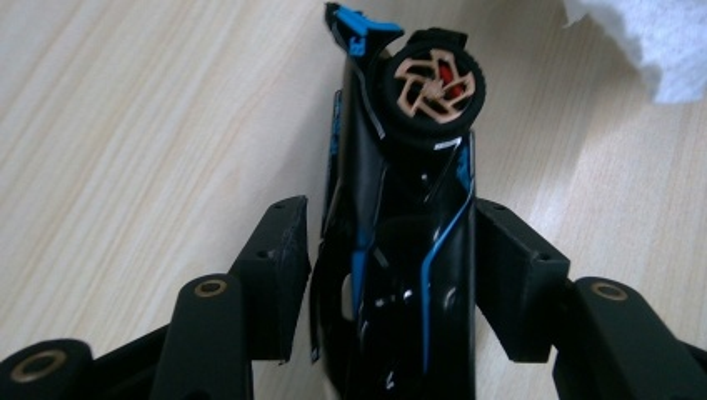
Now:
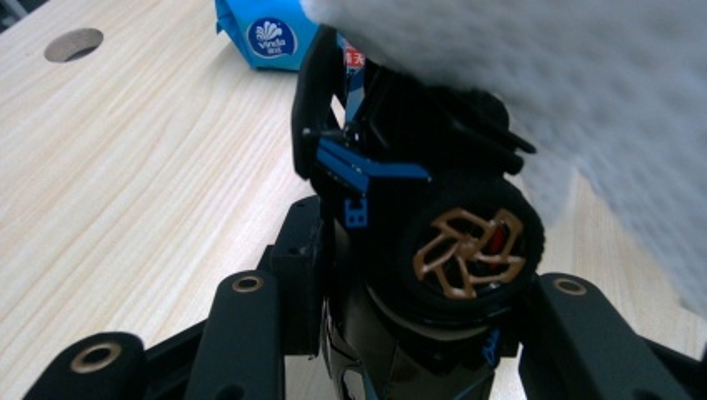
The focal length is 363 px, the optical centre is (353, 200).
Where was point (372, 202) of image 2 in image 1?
moved
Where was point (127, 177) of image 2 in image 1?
out of view
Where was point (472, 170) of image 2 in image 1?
moved
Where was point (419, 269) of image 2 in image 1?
moved
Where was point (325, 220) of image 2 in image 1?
on the gripper
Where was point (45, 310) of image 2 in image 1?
[37, 127]
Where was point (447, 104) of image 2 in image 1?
out of view
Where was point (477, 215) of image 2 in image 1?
moved
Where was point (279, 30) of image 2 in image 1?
out of view
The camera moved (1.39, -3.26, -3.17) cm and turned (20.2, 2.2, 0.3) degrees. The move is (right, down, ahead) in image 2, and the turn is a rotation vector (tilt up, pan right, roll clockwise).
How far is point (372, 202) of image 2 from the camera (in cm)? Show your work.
Same point in image 1: it moved, so can't triangulate
Estimated depth ~ 6.7 cm
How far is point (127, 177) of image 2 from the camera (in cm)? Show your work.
Same point in image 1: out of view, so can't triangulate
Estimated depth ~ 23.0 cm
